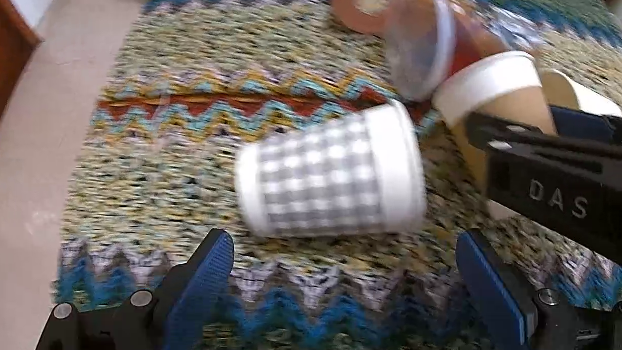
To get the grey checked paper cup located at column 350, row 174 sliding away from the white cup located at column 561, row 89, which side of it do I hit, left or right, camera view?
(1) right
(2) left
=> (1) right
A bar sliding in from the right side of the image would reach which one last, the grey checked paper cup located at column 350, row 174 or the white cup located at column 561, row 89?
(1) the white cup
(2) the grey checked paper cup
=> (2) the grey checked paper cup
